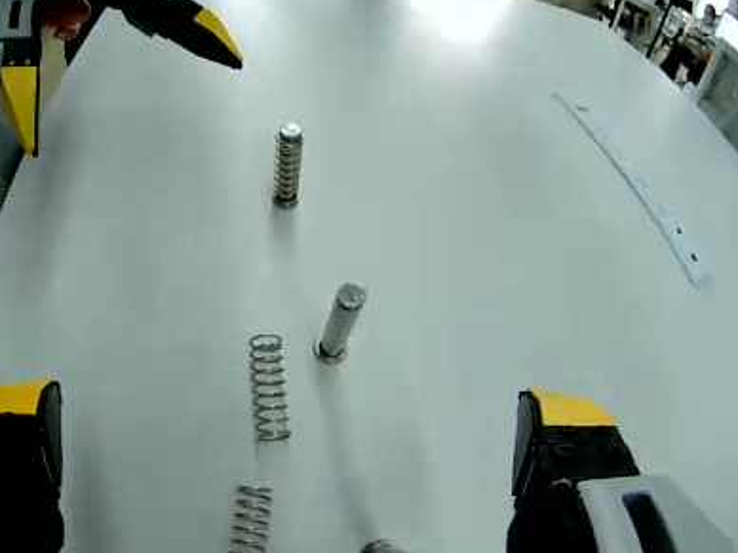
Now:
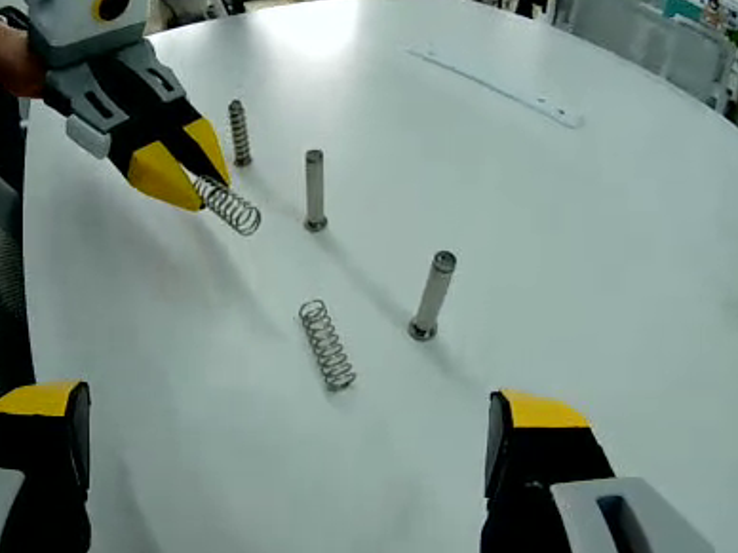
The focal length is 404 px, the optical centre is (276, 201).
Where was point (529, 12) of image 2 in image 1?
[675, 72]
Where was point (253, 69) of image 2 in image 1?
[365, 51]
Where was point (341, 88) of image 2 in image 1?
[460, 121]
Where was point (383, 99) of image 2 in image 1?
[505, 159]
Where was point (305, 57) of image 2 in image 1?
[432, 57]
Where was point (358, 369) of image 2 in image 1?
out of view
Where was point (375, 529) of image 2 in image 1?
out of view
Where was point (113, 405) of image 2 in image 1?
hidden
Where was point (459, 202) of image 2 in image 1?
[529, 379]
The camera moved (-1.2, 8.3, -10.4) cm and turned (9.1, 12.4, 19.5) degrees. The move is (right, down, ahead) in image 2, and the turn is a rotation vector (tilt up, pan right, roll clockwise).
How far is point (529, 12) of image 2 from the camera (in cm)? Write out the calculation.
Match in image 1: (675, 72)
Lens distortion: too large to triangulate
Depth ≈ 326.5 cm
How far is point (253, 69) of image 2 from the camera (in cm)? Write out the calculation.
Match in image 1: (365, 51)
Lens distortion: too large to triangulate
Depth ≈ 55.8 cm
